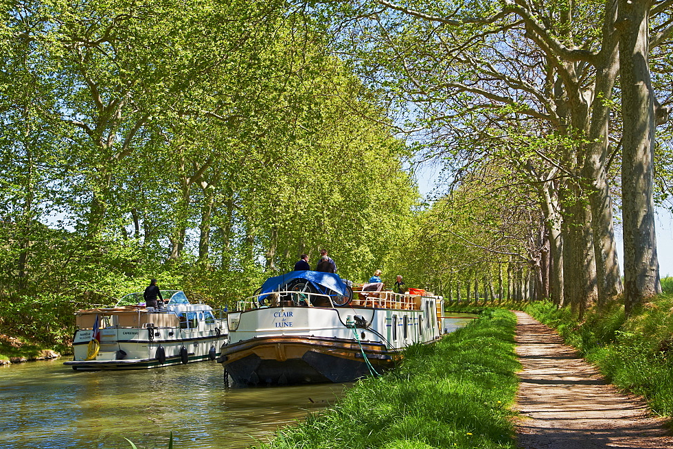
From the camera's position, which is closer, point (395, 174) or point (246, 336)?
point (246, 336)

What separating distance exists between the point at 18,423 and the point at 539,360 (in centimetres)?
1226

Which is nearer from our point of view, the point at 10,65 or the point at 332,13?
the point at 332,13

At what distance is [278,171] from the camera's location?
37151mm

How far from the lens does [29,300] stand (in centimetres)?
3076

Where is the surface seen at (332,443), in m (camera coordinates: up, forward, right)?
(-2.53, 7.86, -0.05)

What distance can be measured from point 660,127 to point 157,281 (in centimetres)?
2431

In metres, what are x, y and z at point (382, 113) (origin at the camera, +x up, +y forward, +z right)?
(3.97, 24.31, 1.66)

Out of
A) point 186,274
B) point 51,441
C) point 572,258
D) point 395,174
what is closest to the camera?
point 51,441

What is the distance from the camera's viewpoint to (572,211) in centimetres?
2702

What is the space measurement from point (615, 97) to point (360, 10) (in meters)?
11.5

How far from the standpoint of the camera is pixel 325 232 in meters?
44.6

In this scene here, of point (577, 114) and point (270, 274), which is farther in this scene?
point (270, 274)

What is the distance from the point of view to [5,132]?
3170 centimetres

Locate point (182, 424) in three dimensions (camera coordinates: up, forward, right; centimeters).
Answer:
(-404, 1369, -311)

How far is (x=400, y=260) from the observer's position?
6921 cm

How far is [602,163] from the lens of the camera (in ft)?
69.9

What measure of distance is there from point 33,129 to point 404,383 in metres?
26.7

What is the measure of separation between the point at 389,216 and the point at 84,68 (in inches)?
1004

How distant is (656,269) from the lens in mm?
15011

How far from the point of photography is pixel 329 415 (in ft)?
33.7

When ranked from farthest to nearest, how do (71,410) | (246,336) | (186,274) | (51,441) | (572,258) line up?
(186,274) > (572,258) > (246,336) > (71,410) > (51,441)

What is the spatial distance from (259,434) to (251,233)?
90.5 feet
